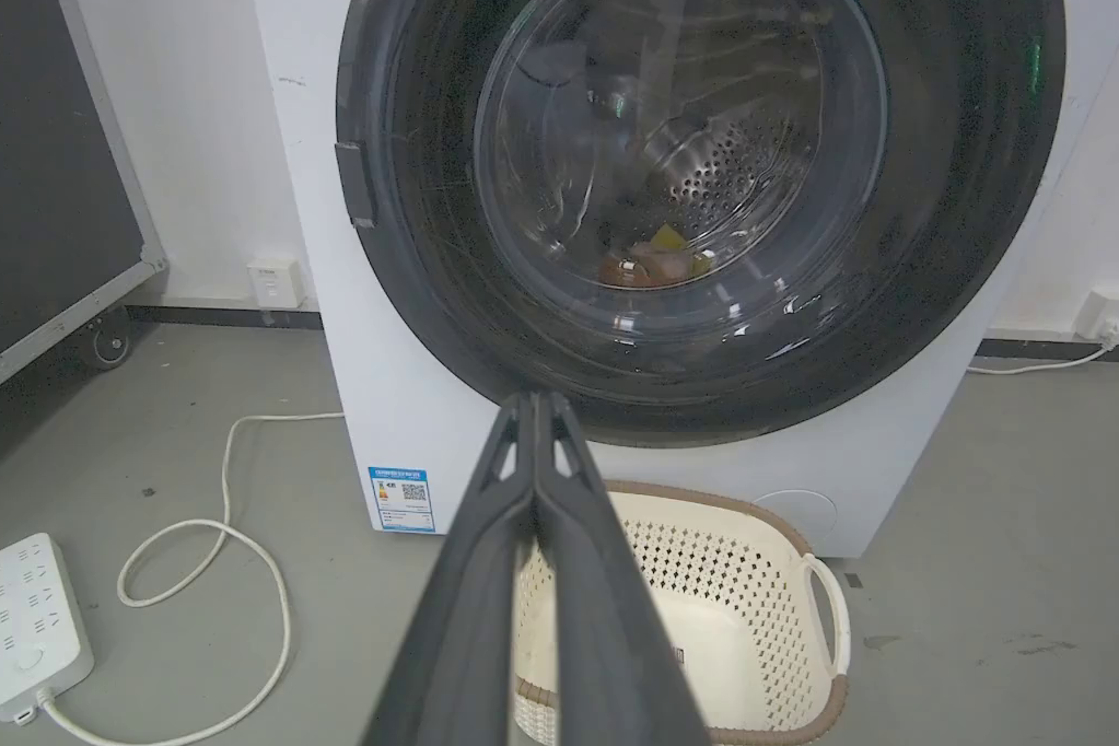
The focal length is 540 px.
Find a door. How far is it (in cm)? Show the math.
Pixel: (960, 213)
Edge pixels: (370, 220), (1023, 220)
Apparent size = 1023 - 370 = 653 px
Actual size ≈ 47.5 cm
Depth = focal length · actual size / apparent size = 540 · 47.5 / 653 = 39.3 cm
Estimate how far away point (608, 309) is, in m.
0.51
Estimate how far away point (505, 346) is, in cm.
47.0
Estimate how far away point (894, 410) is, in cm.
51.6
